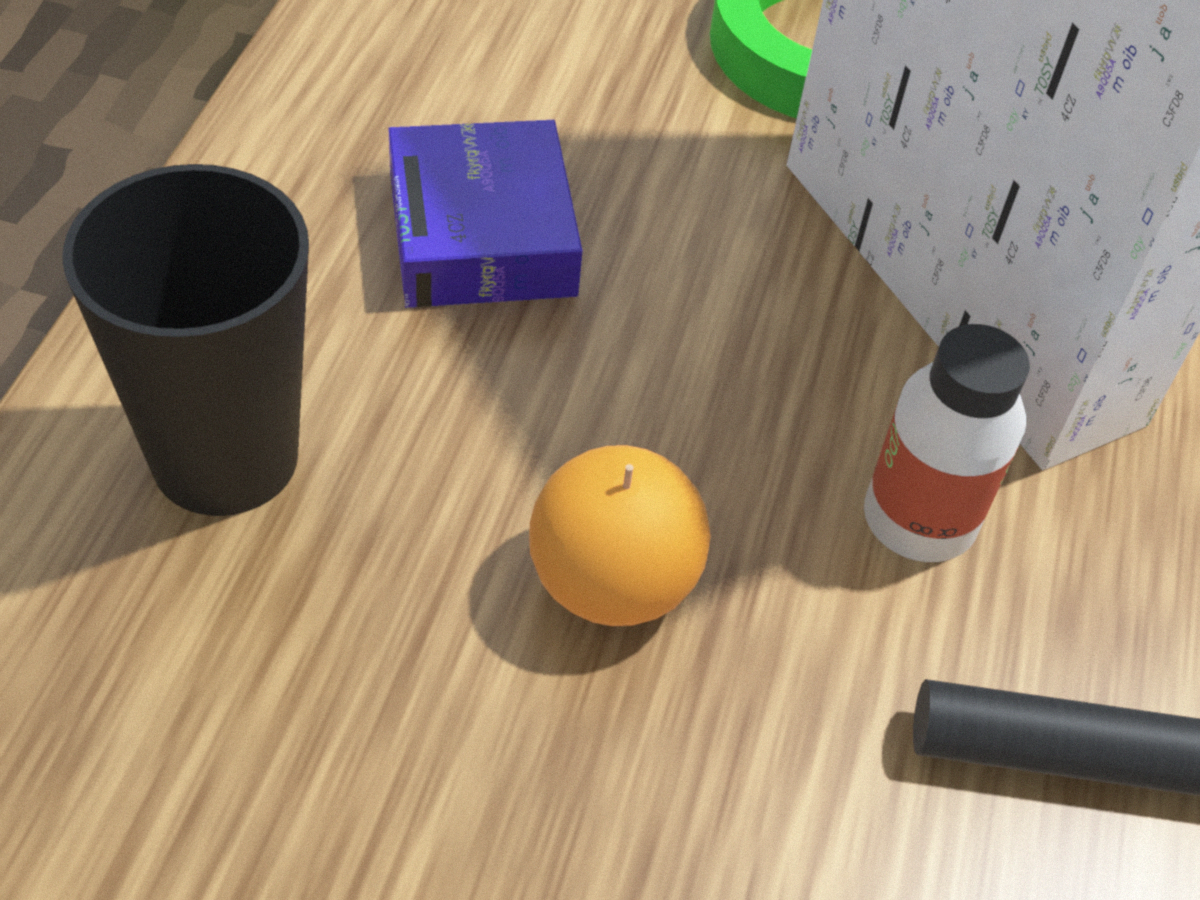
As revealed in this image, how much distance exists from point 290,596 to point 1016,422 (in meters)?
0.25

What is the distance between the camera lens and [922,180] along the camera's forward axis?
61.7cm

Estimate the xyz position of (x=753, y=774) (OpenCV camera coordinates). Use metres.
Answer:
(0.050, 0.106, 0.525)

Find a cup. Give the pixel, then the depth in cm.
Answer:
(196, 275), 55.4 cm

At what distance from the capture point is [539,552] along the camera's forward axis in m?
0.53

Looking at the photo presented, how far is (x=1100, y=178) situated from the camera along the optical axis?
52.7cm

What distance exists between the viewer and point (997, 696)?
0.52 metres

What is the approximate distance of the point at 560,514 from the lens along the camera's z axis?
523 mm

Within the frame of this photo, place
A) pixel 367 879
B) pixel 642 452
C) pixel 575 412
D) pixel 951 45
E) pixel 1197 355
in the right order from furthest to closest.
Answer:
pixel 1197 355 → pixel 575 412 → pixel 951 45 → pixel 642 452 → pixel 367 879

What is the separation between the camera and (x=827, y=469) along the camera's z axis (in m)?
0.60

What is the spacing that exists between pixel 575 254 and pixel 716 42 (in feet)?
0.56

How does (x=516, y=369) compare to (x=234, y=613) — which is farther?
(x=516, y=369)

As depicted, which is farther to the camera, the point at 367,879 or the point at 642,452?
the point at 642,452

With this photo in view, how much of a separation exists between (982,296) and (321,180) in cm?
27.7

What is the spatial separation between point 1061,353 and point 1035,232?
0.147ft

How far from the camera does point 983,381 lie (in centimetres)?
51.9

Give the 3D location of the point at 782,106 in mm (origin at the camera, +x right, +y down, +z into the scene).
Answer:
(82, -155, 725)

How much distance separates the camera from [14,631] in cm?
53.7
